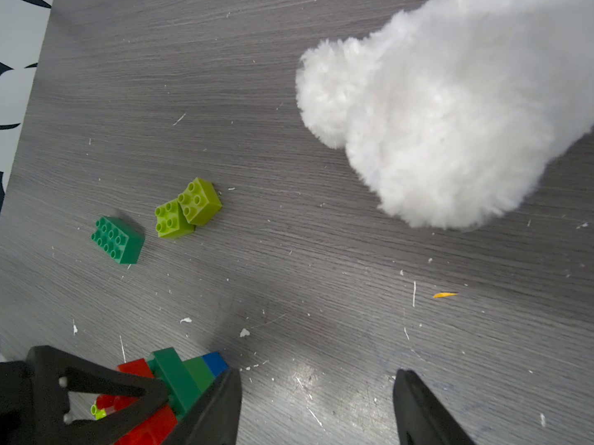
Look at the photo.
To nudge the dark green brick at pixel column 117, row 239 with the gripper, which way should the gripper head, left or right, from the camera's view?
Answer:
Left.
Which way should the gripper move sideways to back away from the dark green brick at pixel column 117, row 239, right or left, from the camera's view?
Answer:
Right.
Would a student be correct in claiming the camera is closer to the teddy bear at pixel column 455, row 116 than to the dark green brick at pixel column 117, row 239?
Answer:
Yes.
